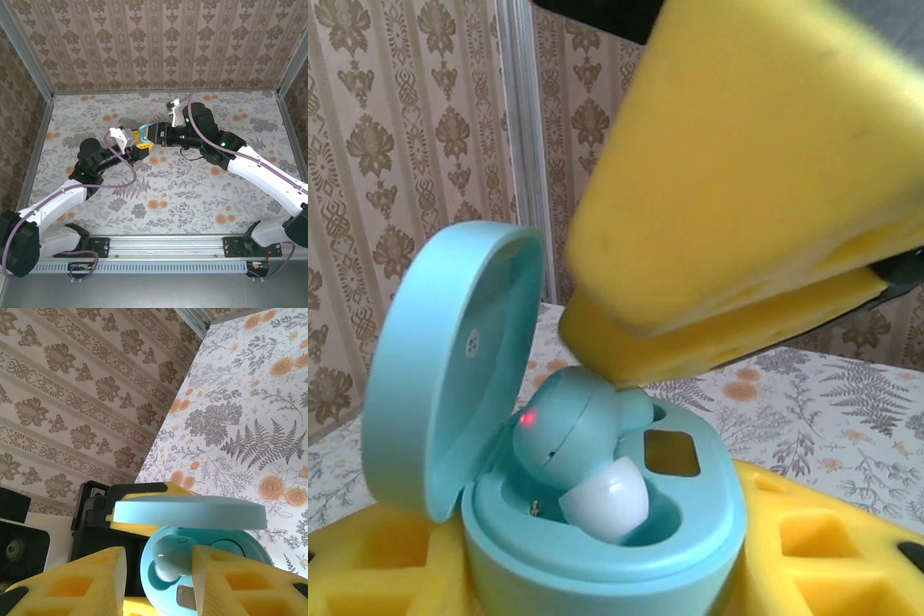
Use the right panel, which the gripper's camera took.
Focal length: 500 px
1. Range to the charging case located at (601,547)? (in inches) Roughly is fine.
It's about 2 in away.
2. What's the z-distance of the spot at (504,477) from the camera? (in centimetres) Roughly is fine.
Looks like 7 cm.
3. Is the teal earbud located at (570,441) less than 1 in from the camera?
no
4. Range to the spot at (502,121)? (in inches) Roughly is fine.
Roughly 31 in.
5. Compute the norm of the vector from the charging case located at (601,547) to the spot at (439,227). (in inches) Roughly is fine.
I'd say 28 in.
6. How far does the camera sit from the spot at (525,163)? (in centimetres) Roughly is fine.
Around 83 cm.
